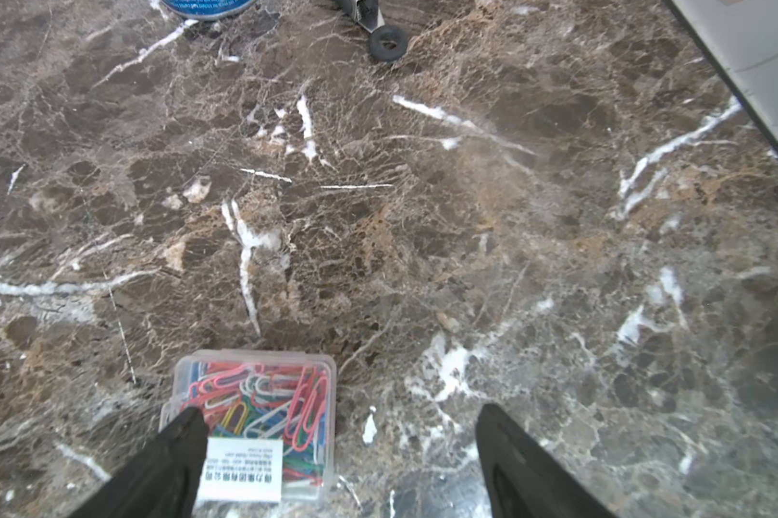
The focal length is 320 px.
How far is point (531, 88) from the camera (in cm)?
18.9
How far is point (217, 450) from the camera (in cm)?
12.9
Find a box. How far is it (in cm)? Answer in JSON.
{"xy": [248, 388], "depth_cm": 13.8}
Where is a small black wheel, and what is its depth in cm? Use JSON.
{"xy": [389, 40], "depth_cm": 19.7}
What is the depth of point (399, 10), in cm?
20.5
